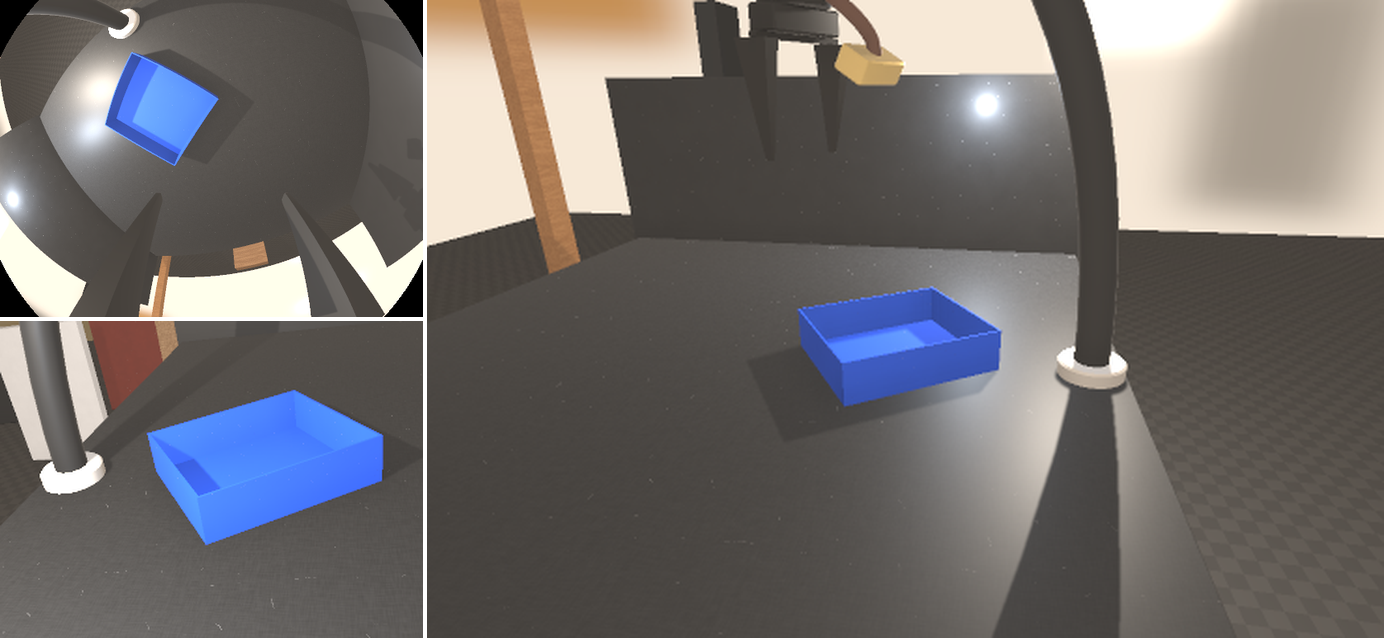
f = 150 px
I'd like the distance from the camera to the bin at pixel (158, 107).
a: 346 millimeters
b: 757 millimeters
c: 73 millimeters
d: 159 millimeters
a
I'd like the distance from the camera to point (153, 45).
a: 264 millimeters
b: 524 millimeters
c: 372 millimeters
a
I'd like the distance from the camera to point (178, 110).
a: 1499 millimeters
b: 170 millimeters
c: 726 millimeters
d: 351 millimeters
d
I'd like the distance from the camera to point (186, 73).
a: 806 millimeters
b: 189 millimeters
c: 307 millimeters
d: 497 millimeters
c
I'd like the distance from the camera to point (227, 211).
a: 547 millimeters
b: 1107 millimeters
a
